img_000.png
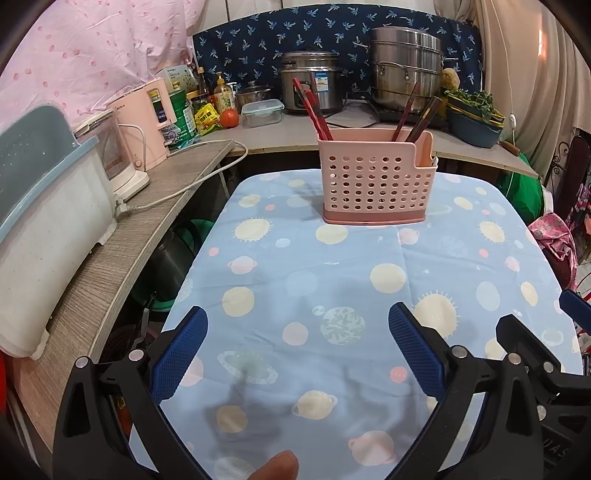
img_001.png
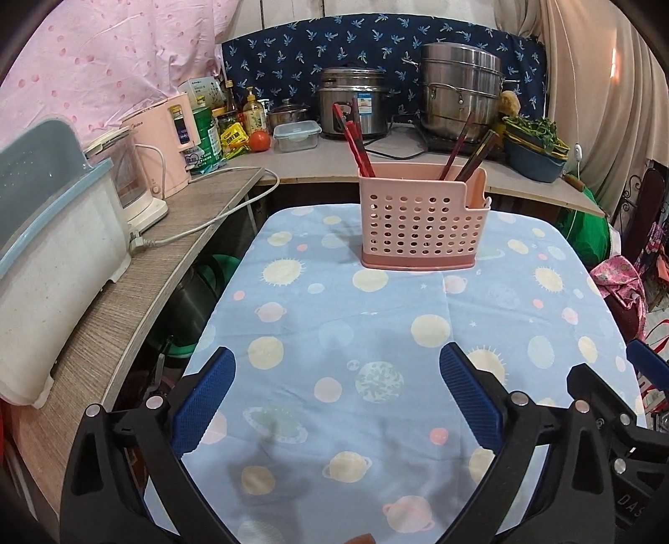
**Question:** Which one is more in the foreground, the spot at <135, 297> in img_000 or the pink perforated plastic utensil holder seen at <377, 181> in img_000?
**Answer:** the pink perforated plastic utensil holder seen at <377, 181> in img_000

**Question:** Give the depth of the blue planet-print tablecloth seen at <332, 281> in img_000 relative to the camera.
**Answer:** 29.3cm

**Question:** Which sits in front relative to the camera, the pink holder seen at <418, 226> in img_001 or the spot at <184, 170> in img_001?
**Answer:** the pink holder seen at <418, 226> in img_001

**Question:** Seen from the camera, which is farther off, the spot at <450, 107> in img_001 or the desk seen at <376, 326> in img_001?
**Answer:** the spot at <450, 107> in img_001

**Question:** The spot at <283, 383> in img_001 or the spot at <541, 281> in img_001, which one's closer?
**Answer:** the spot at <283, 383> in img_001

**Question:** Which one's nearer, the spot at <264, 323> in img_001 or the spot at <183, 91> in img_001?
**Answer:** the spot at <264, 323> in img_001

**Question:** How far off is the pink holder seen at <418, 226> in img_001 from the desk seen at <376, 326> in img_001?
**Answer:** 14.2cm

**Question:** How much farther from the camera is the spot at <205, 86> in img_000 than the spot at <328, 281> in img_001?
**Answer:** 42.6cm

